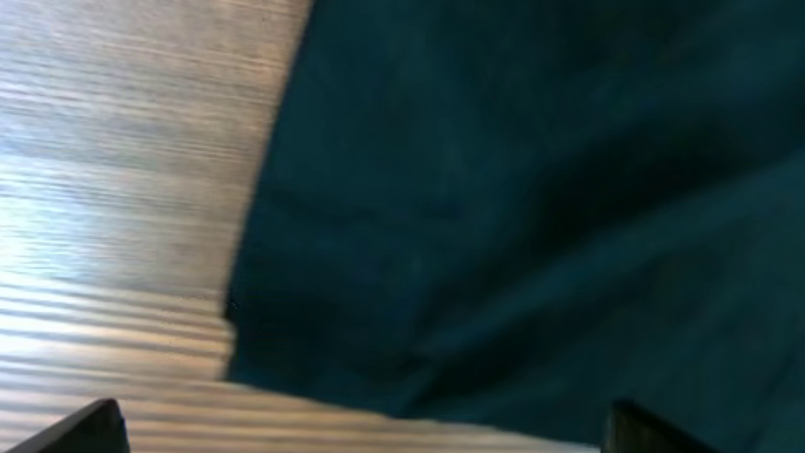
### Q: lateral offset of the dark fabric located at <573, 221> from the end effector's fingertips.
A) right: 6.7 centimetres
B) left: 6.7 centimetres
A

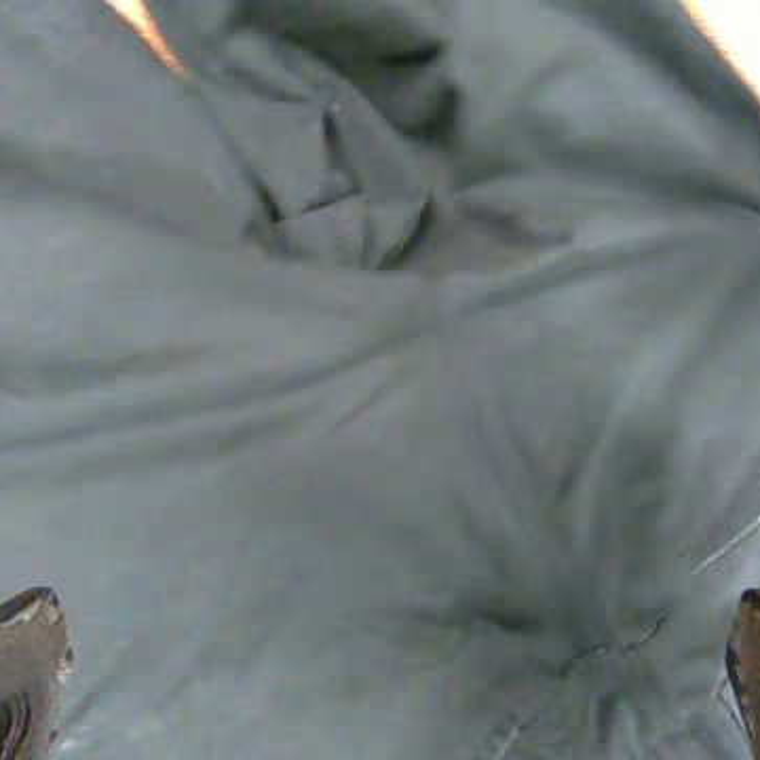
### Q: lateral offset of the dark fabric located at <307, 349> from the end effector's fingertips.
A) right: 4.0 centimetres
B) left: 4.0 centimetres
B

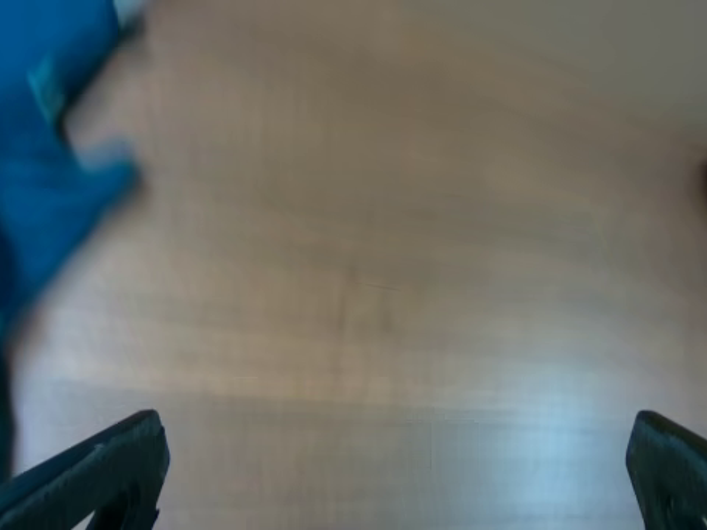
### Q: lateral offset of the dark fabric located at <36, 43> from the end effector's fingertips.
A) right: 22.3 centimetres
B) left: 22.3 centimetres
B

